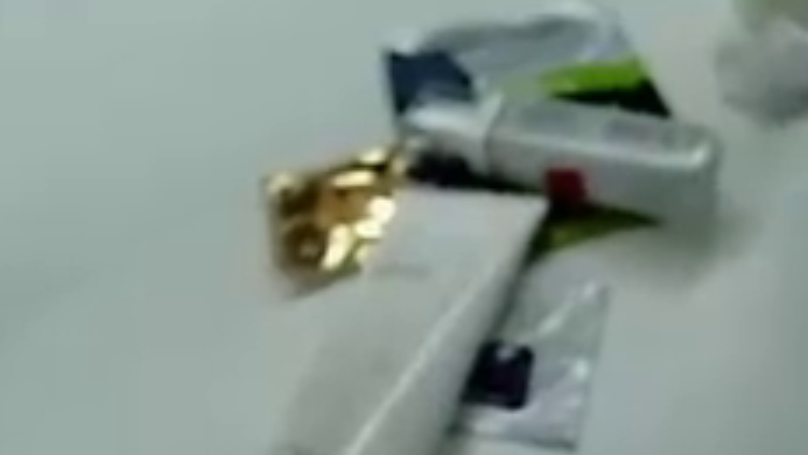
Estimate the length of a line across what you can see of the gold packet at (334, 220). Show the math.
Physical size ≈ 5.2 cm
Opposite edges: (272, 237), (393, 205)
Size in the image = sqrt((393 - 272)^2 + (237 - 205)^2) = 125 px
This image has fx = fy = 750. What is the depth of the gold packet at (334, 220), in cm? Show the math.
Distance = focal length * physical size / size in the image = 750 * 5.2 / 125 = 31.2 cm
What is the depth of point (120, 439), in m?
0.242
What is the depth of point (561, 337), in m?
0.244
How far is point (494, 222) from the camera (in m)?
0.265
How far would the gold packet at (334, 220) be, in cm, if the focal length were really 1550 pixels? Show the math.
Distance = focal length * physical size / size in the image = 1550 * 5.2 / 125 = 64.5 cm
